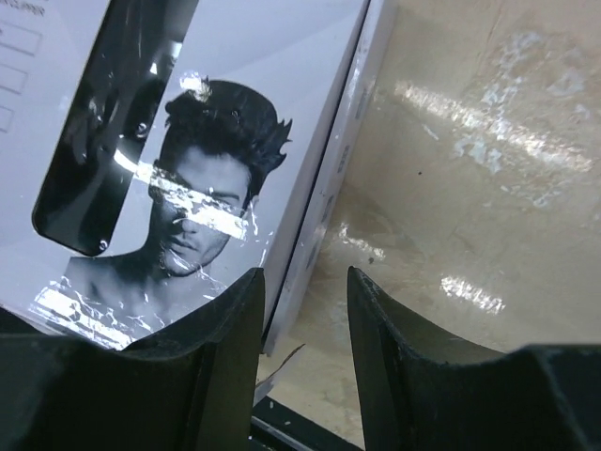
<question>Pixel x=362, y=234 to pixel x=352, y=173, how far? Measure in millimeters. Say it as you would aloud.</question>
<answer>forty millimetres</answer>
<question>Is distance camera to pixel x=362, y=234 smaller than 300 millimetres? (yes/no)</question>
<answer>yes</answer>
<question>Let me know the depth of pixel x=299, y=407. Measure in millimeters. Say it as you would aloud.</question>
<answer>two hundred eighty-six millimetres</answer>
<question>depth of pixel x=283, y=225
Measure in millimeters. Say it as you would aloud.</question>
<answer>one hundred fifty-eight millimetres</answer>
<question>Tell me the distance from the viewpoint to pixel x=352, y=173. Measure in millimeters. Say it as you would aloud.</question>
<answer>two hundred thirty-six millimetres</answer>
